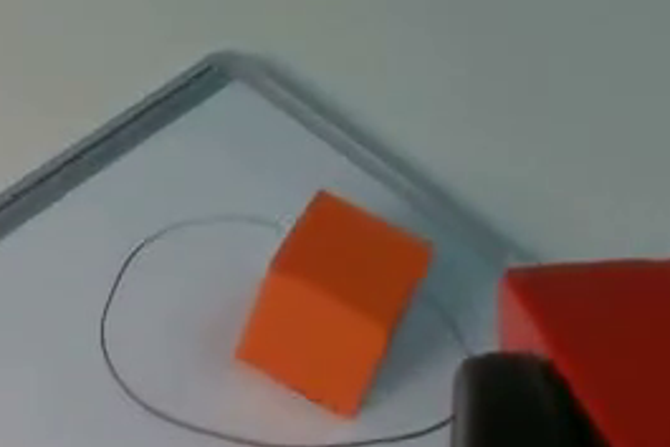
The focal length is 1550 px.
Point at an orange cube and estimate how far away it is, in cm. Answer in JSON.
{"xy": [342, 279], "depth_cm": 54.8}
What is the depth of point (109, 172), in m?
0.644
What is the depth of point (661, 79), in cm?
80.0
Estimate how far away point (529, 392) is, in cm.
10.6
